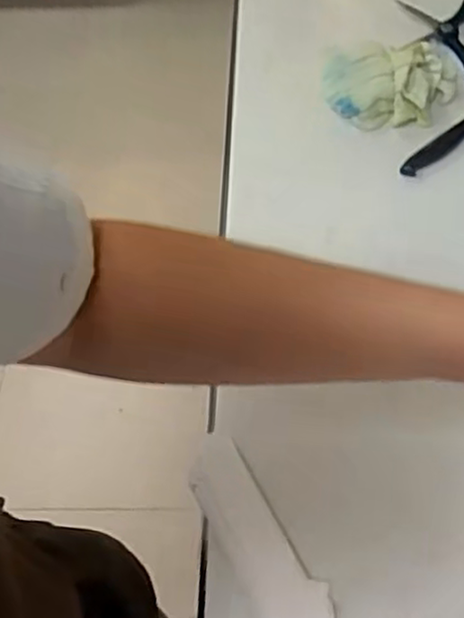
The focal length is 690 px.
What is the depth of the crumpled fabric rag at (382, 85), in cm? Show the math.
Opposite edges: (324, 95), (457, 79)
Real span ≈ 16.4 cm
Span in pixels = √((457 - 324)² + (95 - 79)²) = 134 px
Distance = focal length × real span / span in pixels = 690 × 16.4 / 134 = 84.4 cm
